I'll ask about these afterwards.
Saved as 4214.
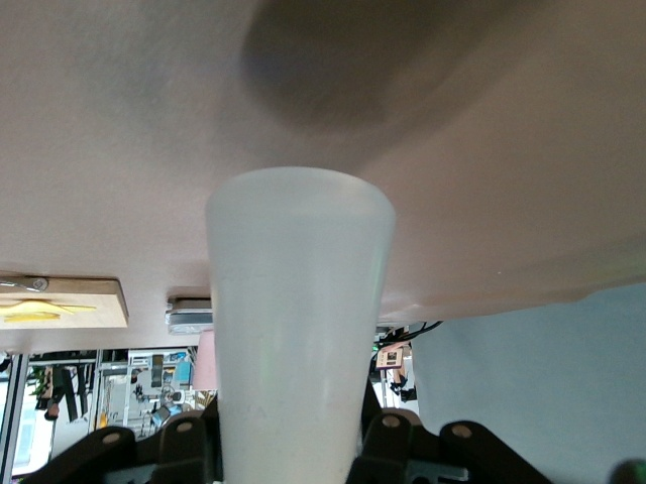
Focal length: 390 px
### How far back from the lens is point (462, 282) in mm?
About 555 mm

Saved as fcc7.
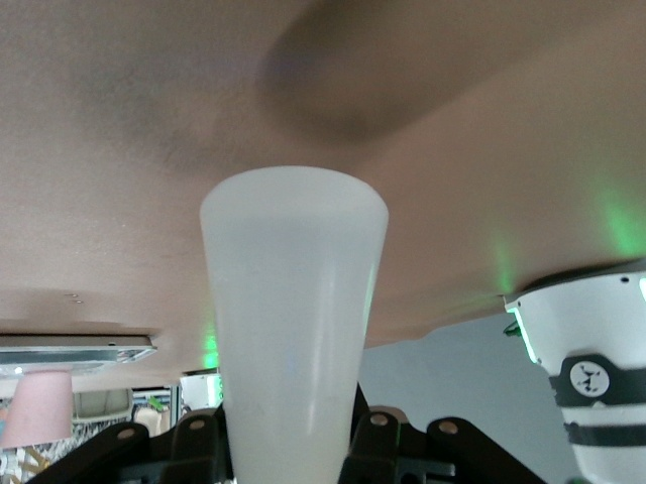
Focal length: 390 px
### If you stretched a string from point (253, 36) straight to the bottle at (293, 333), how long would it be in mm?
About 94 mm

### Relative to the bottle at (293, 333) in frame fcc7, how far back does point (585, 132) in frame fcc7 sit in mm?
About 70 mm

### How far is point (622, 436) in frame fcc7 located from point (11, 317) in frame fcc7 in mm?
About 655 mm

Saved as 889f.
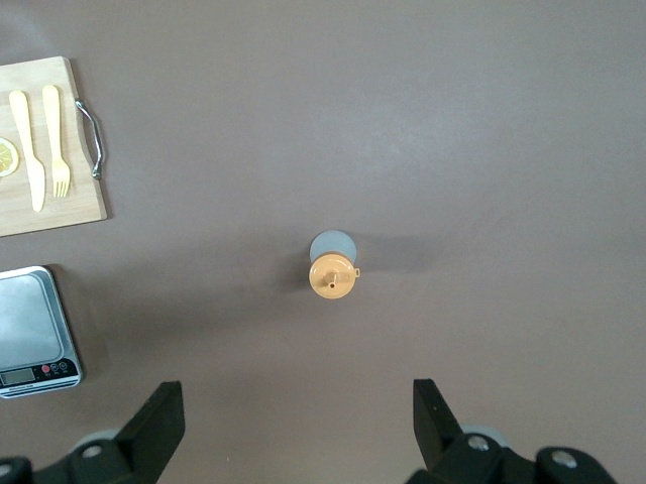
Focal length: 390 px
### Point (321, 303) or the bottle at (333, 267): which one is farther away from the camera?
Point (321, 303)

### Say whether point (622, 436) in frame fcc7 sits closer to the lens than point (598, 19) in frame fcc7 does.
No

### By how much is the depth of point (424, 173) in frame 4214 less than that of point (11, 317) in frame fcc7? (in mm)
189 mm

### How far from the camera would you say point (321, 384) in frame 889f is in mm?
About 639 mm

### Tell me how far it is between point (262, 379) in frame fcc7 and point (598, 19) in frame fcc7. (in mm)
About 161 mm

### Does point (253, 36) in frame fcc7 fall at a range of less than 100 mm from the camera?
No

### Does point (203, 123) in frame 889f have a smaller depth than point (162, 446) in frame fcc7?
No

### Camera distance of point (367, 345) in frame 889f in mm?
About 626 mm

